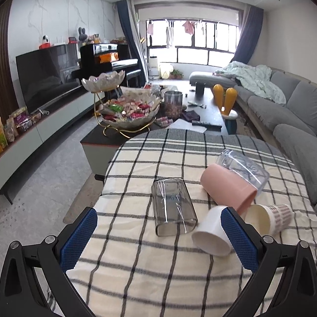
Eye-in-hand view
Prompt: Is the pink cup at (229, 186) or the checked tablecloth at (140, 273) the nearer one?
Response: Between the pink cup at (229, 186) and the checked tablecloth at (140, 273), the one that comes first in depth is the checked tablecloth.

Prompt: How far does the camera sit from the coffee table at (207, 114)? Roughly is fine.
Response: The coffee table at (207, 114) lies at roughly 854 millimeters from the camera.

Prompt: What's the distance to the nut jar at (172, 103) from the camera position? Roughly is fine.
Response: Along the camera's viewing axis, the nut jar at (172, 103) is 752 millimeters out.

Prompt: Which one is more distant from the lens: the snack bowl stand at (126, 114) or the spot at pixel (104, 217)?
Response: Seen from the camera, of the snack bowl stand at (126, 114) and the spot at pixel (104, 217) the further one is the snack bowl stand at (126, 114).

